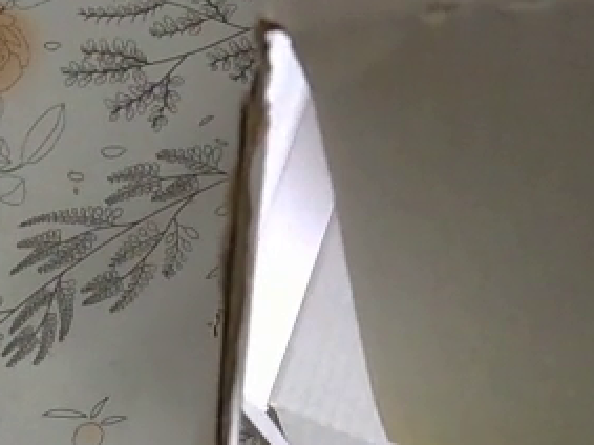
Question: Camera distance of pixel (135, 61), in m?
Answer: I'd say 0.242 m.

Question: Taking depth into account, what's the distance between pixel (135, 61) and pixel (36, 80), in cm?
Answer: Around 3.0 cm.

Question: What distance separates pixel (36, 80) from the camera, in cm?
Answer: Estimated at 23.4 cm.

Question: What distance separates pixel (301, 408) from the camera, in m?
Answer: I'd estimate 0.219 m.

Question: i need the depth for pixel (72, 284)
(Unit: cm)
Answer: Depth: 22.7 cm.

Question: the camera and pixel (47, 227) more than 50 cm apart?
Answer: no

